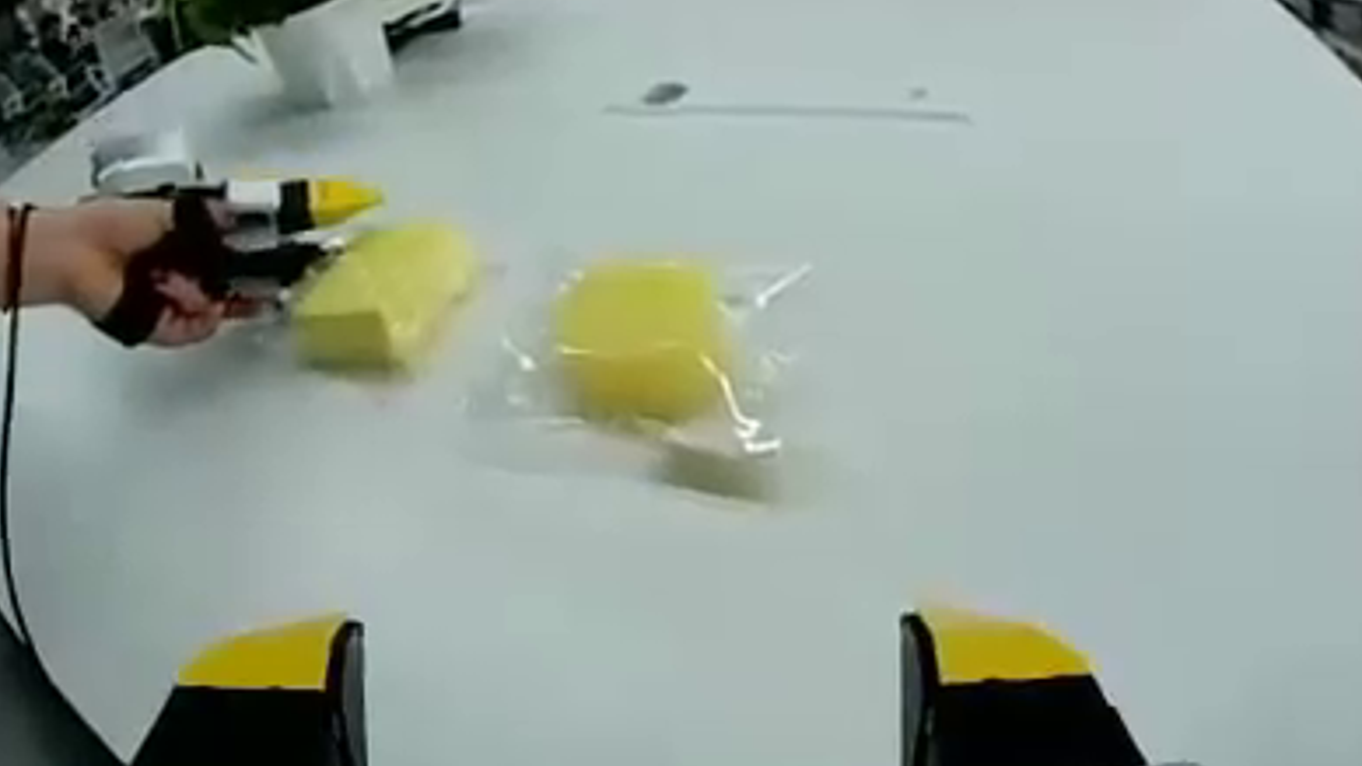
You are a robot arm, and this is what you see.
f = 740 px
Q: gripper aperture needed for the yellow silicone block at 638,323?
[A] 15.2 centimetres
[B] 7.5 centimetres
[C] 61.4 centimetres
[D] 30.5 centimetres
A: B
